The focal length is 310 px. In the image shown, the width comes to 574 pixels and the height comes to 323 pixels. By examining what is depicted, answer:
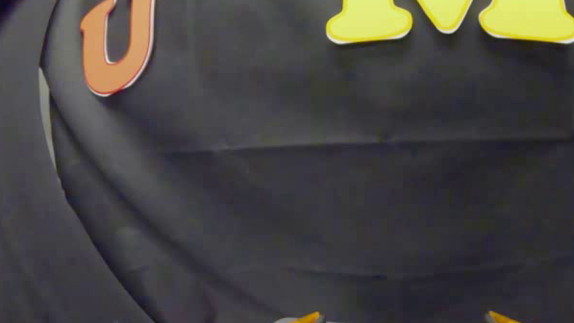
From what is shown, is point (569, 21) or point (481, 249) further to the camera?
point (481, 249)

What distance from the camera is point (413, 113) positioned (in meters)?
0.329

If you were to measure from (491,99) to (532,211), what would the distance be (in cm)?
18.6

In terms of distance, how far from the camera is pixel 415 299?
0.414 m

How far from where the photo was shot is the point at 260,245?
0.488 m

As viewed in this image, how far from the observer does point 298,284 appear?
0.487 m

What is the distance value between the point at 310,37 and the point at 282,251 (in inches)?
13.85

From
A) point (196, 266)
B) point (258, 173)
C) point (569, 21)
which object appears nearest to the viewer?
point (569, 21)

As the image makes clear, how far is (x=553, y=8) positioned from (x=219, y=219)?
574mm

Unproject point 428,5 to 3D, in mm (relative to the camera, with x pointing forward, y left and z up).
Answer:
(267, -126, 198)

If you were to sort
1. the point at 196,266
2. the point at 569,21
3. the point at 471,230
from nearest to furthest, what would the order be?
the point at 569,21 → the point at 471,230 → the point at 196,266

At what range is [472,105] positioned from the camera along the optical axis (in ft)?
0.977

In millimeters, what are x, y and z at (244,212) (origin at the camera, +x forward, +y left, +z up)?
(475, 69, -87)

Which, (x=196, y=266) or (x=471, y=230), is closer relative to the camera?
(x=471, y=230)

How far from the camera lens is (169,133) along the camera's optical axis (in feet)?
1.545

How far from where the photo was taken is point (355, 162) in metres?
0.378

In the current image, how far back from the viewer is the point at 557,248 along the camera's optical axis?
300mm

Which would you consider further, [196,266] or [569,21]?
[196,266]

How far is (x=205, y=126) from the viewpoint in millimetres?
441

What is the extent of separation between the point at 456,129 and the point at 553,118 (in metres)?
0.125

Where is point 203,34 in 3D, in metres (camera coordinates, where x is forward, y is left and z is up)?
(0.383, 0.135, 0.198)

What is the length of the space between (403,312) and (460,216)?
228mm

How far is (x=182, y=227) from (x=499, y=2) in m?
0.613
